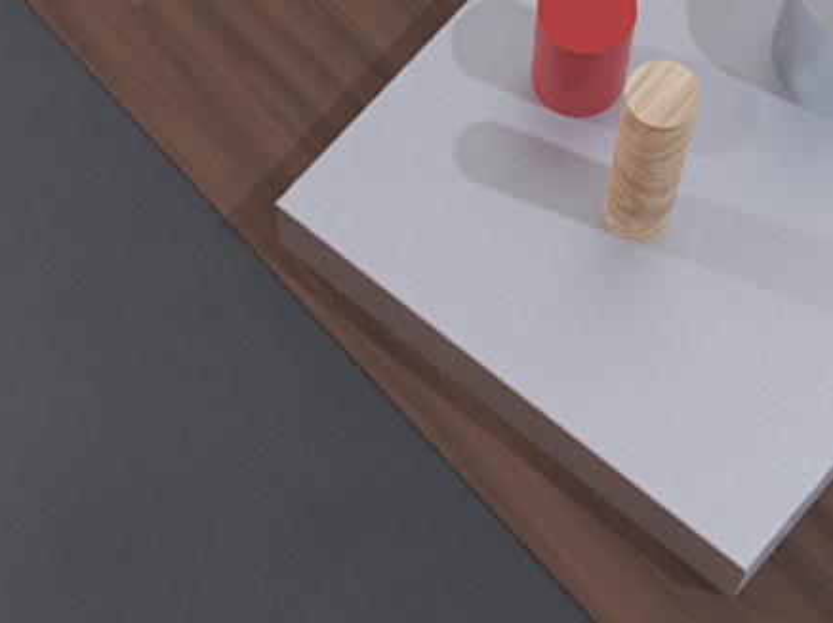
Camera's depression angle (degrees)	67
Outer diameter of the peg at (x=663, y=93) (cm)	1.8
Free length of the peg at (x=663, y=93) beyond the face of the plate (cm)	6.5
